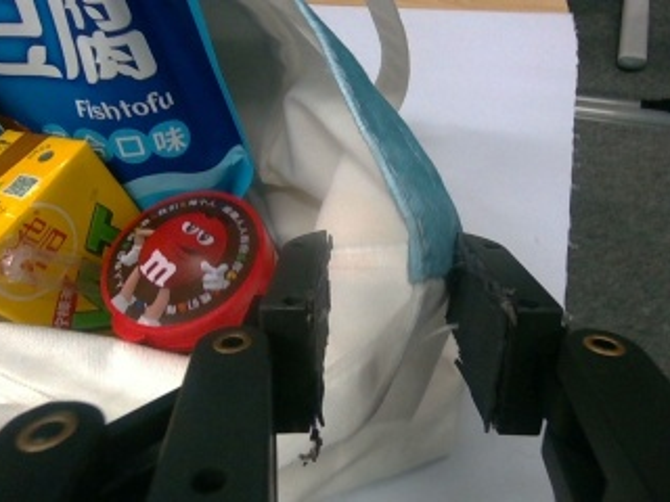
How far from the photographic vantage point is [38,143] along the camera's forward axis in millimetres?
170

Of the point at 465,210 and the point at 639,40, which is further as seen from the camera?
the point at 639,40

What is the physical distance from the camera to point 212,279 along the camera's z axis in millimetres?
164

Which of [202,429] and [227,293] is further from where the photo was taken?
[227,293]

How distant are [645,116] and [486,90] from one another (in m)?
1.119

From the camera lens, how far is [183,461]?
5.1cm

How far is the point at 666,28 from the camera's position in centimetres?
131.4

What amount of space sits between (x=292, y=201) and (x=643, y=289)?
0.931 metres

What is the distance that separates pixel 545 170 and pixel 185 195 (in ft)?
0.678

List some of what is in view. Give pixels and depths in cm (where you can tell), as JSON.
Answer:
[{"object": "fabric", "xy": [352, 189]}, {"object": "red tin", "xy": [187, 264], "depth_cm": 16.8}]

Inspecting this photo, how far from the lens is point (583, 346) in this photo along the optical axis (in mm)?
69

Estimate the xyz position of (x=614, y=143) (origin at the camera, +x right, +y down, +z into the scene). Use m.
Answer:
(0.701, -0.270, 1.119)

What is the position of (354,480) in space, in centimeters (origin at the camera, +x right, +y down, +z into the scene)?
(0.8, 9.5, 18.6)

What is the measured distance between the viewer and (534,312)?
7.4 centimetres

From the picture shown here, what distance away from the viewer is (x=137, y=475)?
6.1cm

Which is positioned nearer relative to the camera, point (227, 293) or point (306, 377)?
point (306, 377)

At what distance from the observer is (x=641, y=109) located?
1164 millimetres

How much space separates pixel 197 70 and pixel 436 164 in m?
0.165
